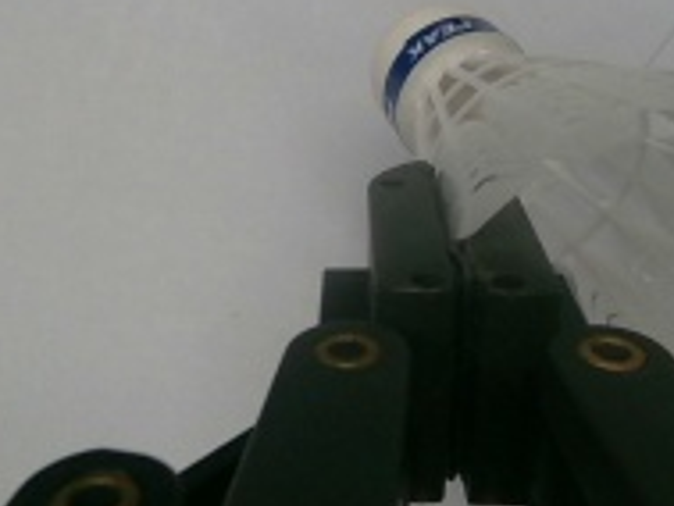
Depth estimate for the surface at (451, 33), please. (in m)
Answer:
0.14 m
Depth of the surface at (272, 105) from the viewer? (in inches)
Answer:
7 in
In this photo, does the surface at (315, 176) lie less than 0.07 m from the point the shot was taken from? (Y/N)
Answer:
N
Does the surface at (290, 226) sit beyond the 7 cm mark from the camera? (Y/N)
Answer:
Y
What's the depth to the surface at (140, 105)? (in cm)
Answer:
19 cm
